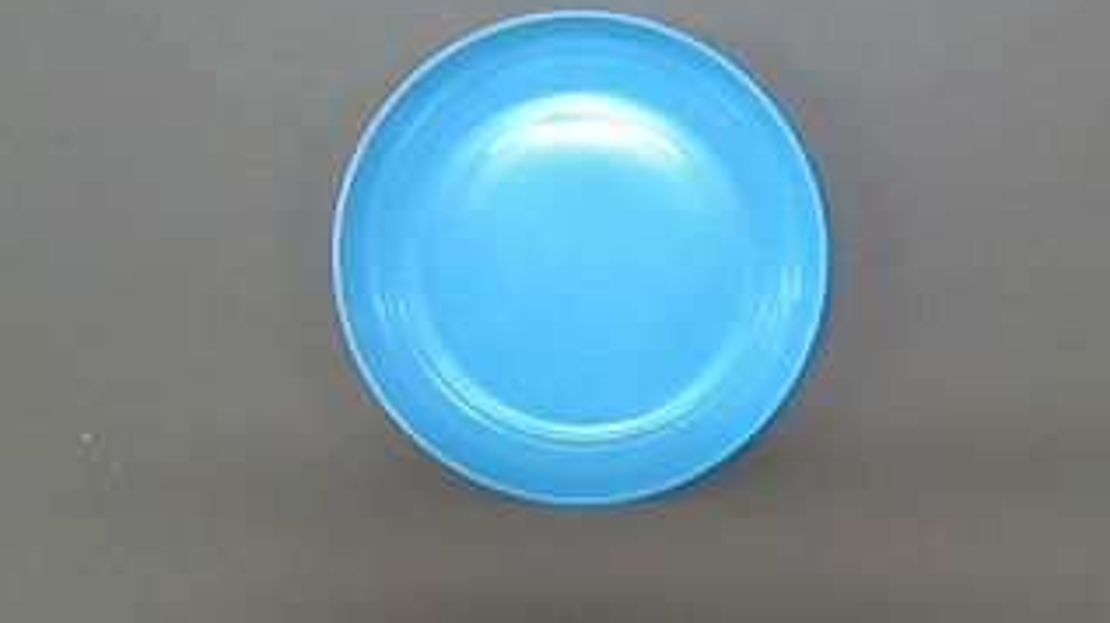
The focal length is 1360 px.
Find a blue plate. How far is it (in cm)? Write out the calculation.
Location: (583, 225)
Edge pixels: (334, 257), (824, 257)
Apparent span = 824 − 334 = 490 px
Real span ≈ 19.6 cm
Distance = focal length × real span / apparent span = 1360 × 19.6 / 490 = 54.4 cm
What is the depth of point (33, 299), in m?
0.571
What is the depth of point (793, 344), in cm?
54.5
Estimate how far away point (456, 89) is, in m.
0.544
